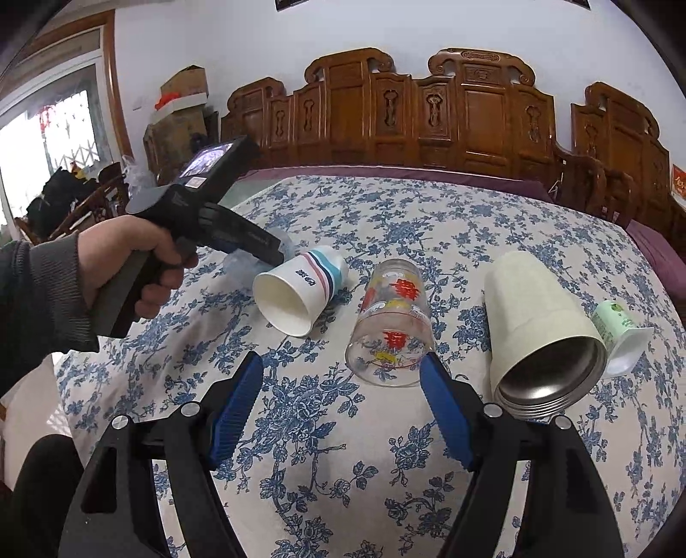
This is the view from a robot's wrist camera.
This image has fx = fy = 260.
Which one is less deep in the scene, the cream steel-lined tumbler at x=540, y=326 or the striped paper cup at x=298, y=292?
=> the cream steel-lined tumbler
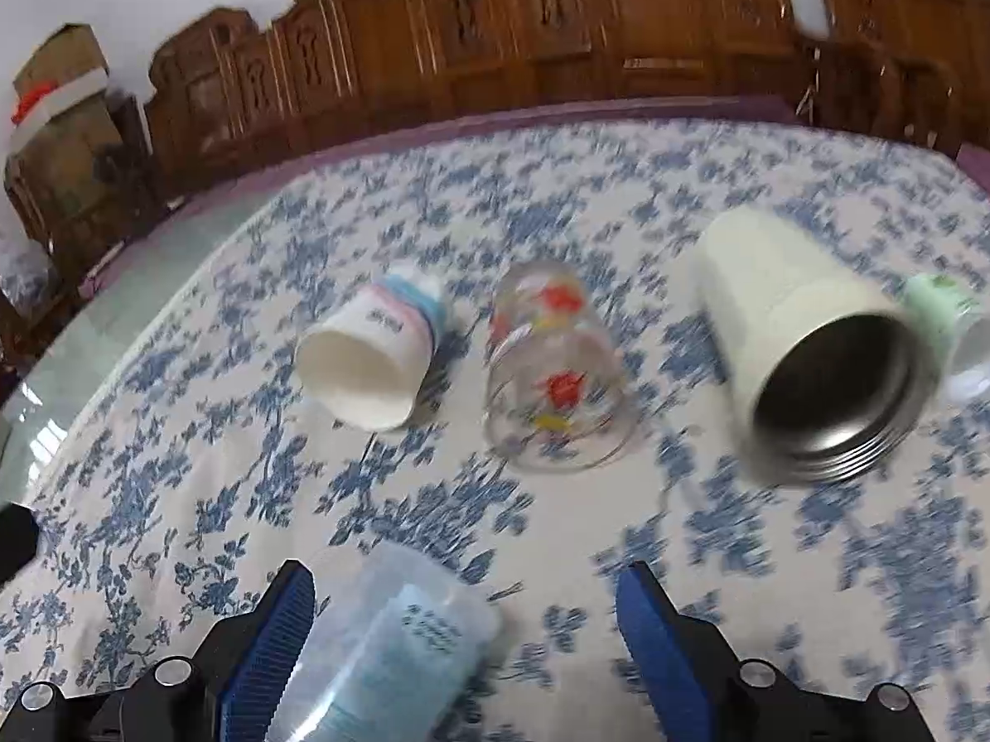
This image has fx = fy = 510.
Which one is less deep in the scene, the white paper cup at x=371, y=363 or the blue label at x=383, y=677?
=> the blue label
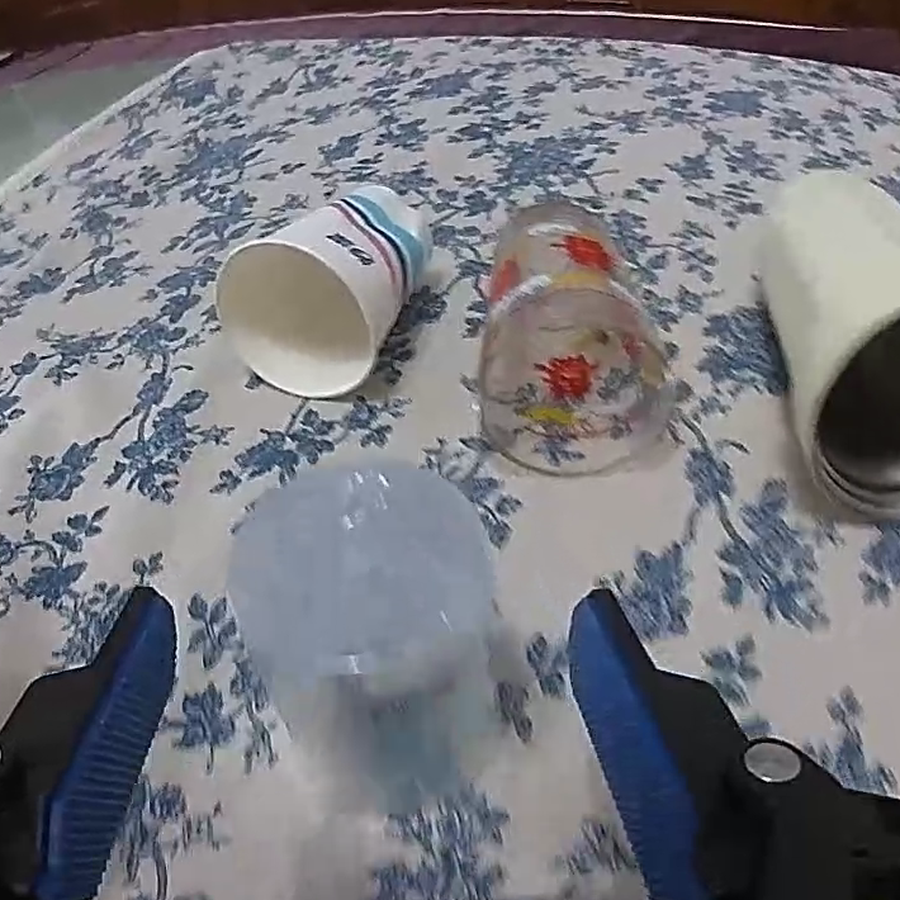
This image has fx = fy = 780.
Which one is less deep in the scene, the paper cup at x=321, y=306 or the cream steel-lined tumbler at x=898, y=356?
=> the cream steel-lined tumbler
